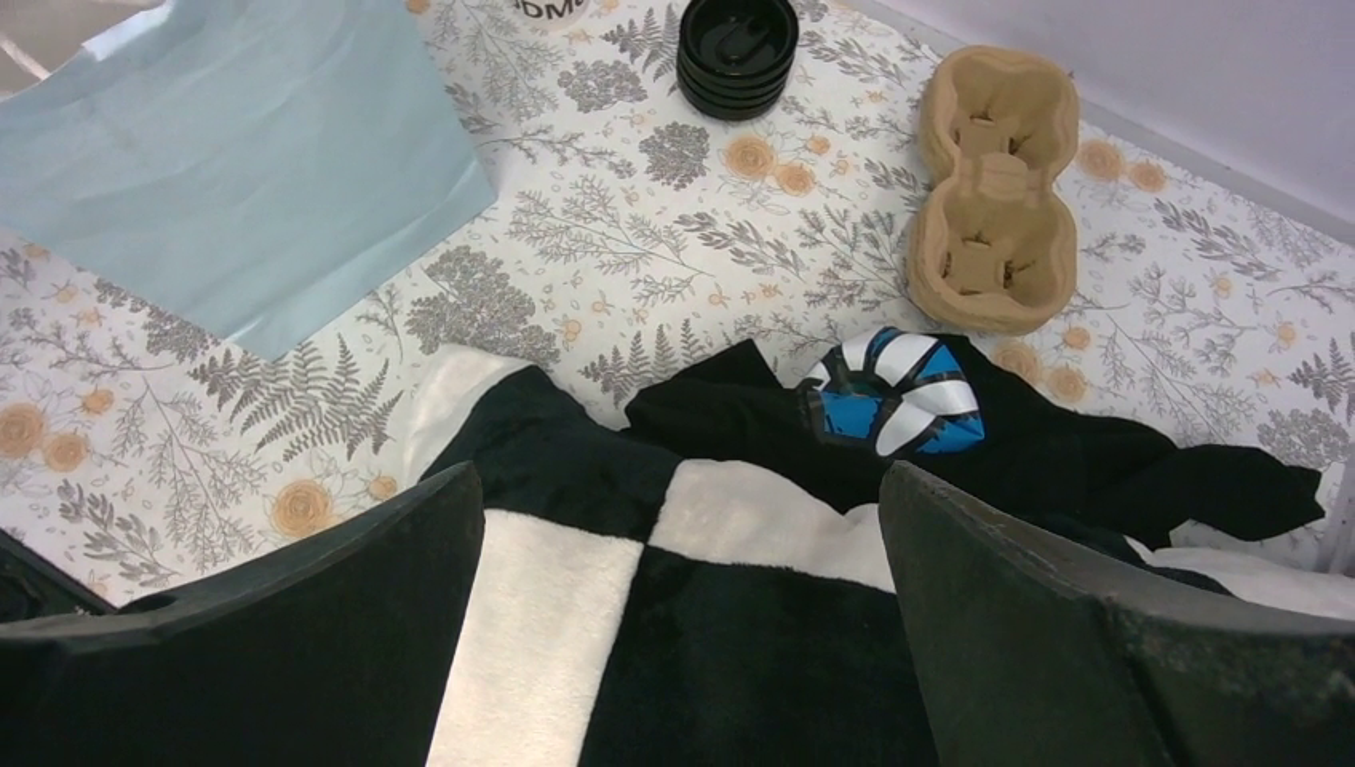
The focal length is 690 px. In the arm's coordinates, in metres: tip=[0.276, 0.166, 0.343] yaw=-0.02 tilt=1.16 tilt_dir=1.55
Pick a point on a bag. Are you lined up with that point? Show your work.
Bag: pixel (242, 166)
Spot straight below the gripper: (679, 542)
Error right in the image ~ -0.225 m
Error up in the image ~ 0.186 m
Image right, in the arm's axes = (cos(yaw), sin(yaw)) = (cos(-0.02), sin(-0.02)) = (1.000, -0.020)
Image up, in the arm's axes = (-sin(yaw), cos(yaw)) = (0.020, 1.000)
Move = error right * image right + error up * image up = -0.225 * (1.000, -0.020) + 0.186 * (0.020, 1.000) = (-0.221, 0.191) m
Goal = tip + move = (0.276, 0.166) + (-0.221, 0.191) = (0.055, 0.357) m
Distance to move = sqrt((-0.221)**2 + 0.191**2) = 0.292 m
Lined up (within 0.02 m)? 0.292 >= 0.02, so no
